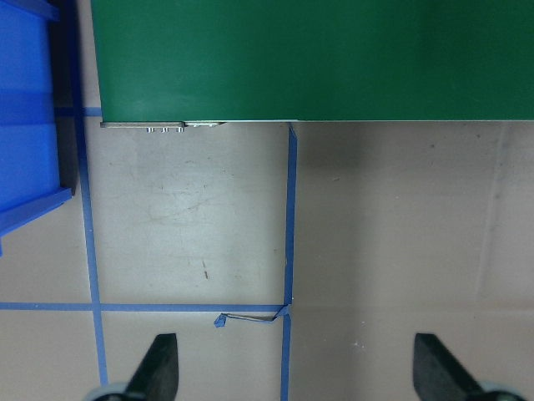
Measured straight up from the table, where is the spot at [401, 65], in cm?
7.3
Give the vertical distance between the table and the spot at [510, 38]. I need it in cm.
7.2
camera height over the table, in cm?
44.4
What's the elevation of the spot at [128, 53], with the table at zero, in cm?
7.3
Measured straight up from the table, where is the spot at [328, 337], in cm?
0.0
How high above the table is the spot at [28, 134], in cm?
6.0
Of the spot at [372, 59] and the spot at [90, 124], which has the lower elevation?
spot at [90, 124]
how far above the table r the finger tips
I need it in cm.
30.2
